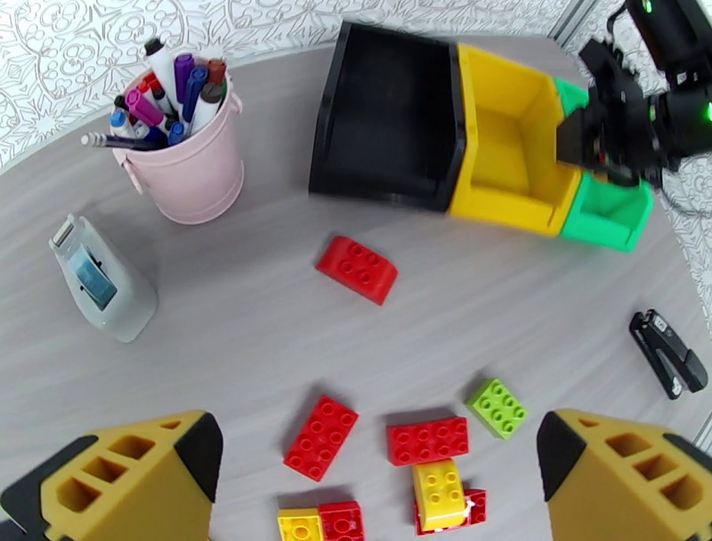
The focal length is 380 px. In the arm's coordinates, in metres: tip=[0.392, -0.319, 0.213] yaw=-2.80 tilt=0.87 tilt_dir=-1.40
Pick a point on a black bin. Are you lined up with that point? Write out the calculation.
Black bin: at (388, 116)
Spot straight below the gripper: (318, 418)
Error right in the picture ≈ 0.060 m
Error up in the picture ≈ 0.293 m
Picture right, in the arm's axes = (cos(yaw), sin(yaw)) = (cos(-2.80), sin(-2.80)) = (-0.942, -0.335)
Picture up, in the arm's axes = (-sin(yaw), cos(yaw)) = (0.335, -0.942)
Move = error right × picture right + error up × picture up = 0.060 × (-0.942, -0.335) + 0.293 × (0.335, -0.942) = (0.042, -0.296) m
New position = tip + move = (0.392, -0.319) + (0.042, -0.296) = (0.434, -0.615) m
Distance to move = √(0.042² + (-0.296)²) = 0.299 m
Lined up (within 0.02 m)? 0.299 ≥ 0.02, so no
